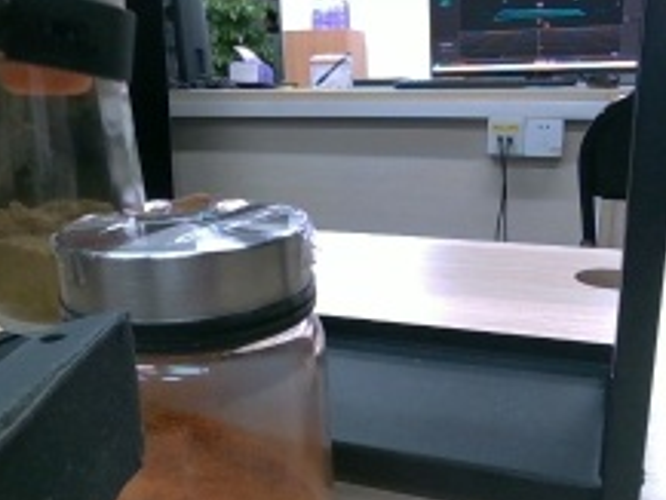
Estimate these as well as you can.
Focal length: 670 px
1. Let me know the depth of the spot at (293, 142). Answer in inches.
I'd say 74.7 inches.
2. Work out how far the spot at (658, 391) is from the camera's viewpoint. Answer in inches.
Roughly 13.3 inches.
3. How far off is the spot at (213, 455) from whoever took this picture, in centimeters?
Somewhere near 16.2 centimeters.
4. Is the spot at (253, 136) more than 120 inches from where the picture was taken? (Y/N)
N.
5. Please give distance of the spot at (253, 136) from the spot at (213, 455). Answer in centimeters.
About 182.8 centimeters, straight-line.
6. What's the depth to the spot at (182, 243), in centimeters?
Its depth is about 16.4 centimeters.
